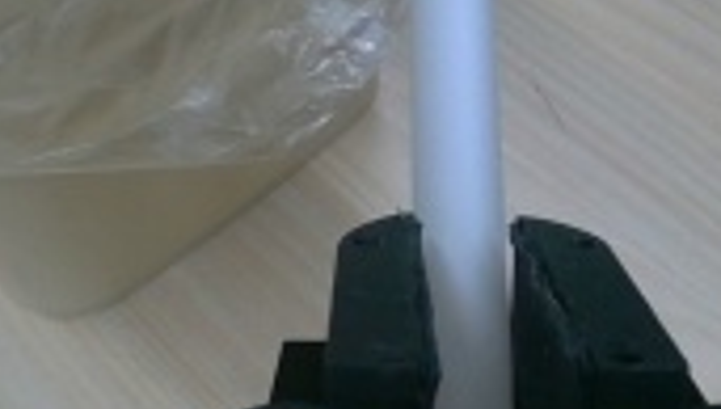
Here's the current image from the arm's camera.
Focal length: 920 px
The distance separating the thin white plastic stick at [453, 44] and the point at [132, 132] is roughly 10.7 centimeters.
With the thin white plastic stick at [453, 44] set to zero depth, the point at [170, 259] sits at 15.5 centimeters.
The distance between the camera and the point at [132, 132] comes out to 20.2 centimeters.
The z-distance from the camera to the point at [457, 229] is 10.2 centimeters.
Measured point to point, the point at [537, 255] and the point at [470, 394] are 1.6 centimeters apart.
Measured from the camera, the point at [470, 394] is 9.4 centimeters away.
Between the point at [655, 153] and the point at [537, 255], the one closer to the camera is the point at [537, 255].
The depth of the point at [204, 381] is 25.7 centimeters.
